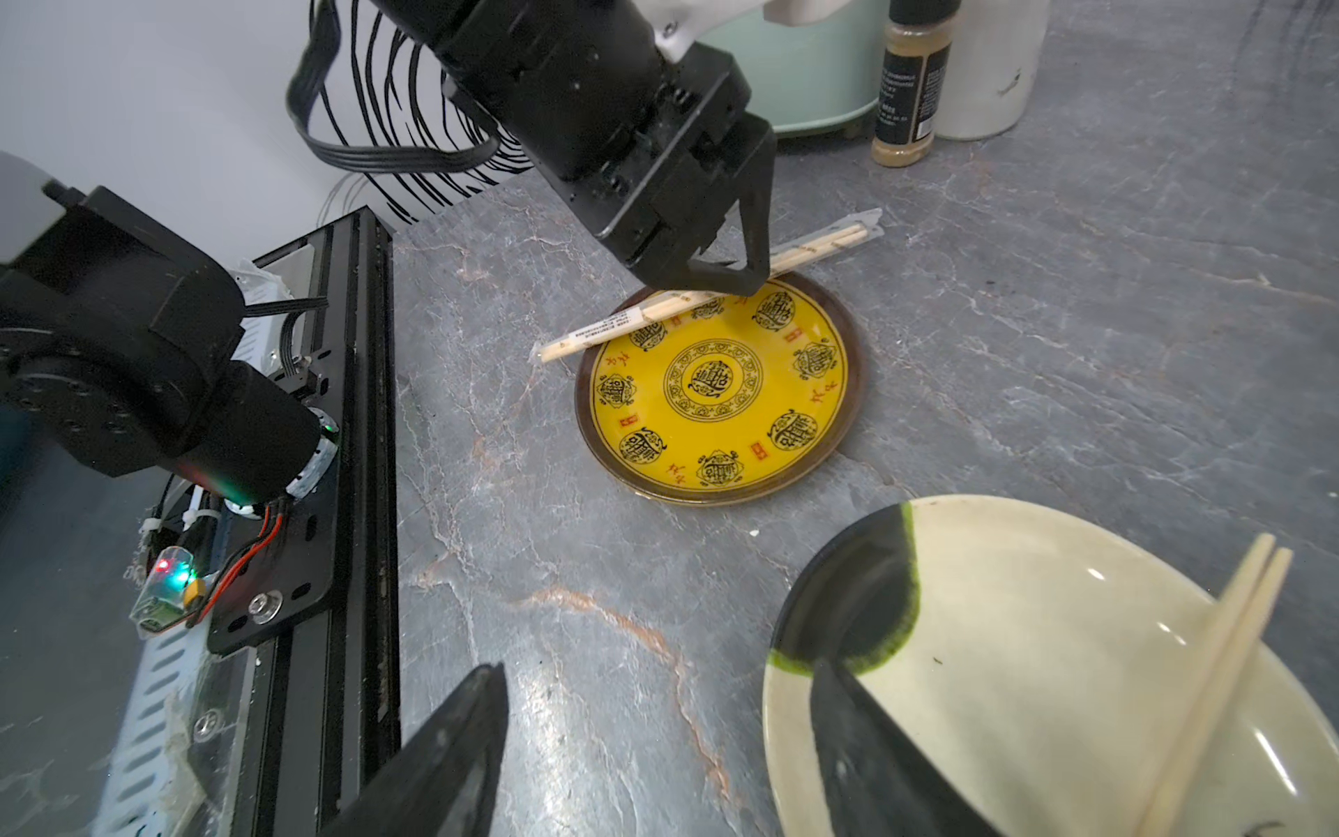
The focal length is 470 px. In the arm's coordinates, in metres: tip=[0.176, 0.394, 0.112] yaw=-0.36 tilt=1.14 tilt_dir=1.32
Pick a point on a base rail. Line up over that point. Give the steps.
Base rail: at (367, 475)
Spot straight below the gripper: (719, 739)
Offset right in the image ≈ -0.203 m
Offset up in the image ≈ 0.129 m
Image right, in the arm's axes = (cos(yaw), sin(yaw)) = (cos(-0.36), sin(-0.36)) = (0.936, -0.352)
Image up, in the arm's axes = (-sin(yaw), cos(yaw)) = (0.352, 0.936)
Move = offset right × image right + offset up × image up = -0.203 × (0.936, -0.352) + 0.129 × (0.352, 0.936) = (-0.145, 0.192) m
Goal = tip + move = (0.176, 0.394) + (-0.145, 0.192) = (0.031, 0.586) m
Length of the move = √((-0.145)² + 0.192²) = 0.241 m
Lined up already (within 0.02 m)? 0.241 ≥ 0.02, so no
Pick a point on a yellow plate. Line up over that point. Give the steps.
Yellow plate: at (717, 435)
Spot straight below the gripper: (719, 739)
Offset right in the image ≈ 0.009 m
Offset up in the image ≈ 0.122 m
Image right, in the arm's axes = (cos(yaw), sin(yaw)) = (cos(-0.36), sin(-0.36)) = (0.936, -0.352)
Image up, in the arm's axes = (-sin(yaw), cos(yaw)) = (0.352, 0.936)
Move = offset right × image right + offset up × image up = 0.009 × (0.936, -0.352) + 0.122 × (0.352, 0.936) = (0.051, 0.111) m
Goal = tip + move = (0.176, 0.394) + (0.051, 0.111) = (0.227, 0.505) m
Length of the move = √(0.051² + 0.111²) = 0.122 m
Lined up already (within 0.02 m)? 0.122 ≥ 0.02, so no
